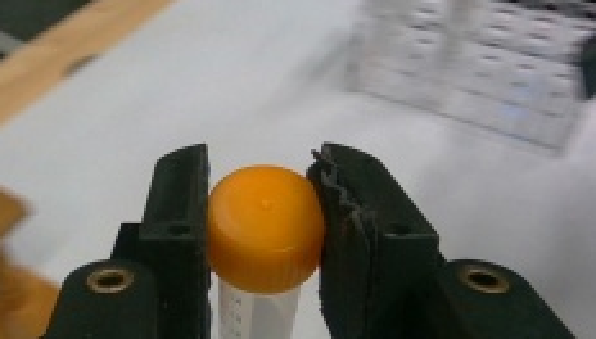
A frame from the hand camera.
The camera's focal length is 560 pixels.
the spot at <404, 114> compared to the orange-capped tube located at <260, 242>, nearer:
orange-capped tube located at <260, 242>
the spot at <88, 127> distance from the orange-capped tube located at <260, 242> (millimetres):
341
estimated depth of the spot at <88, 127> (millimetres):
394
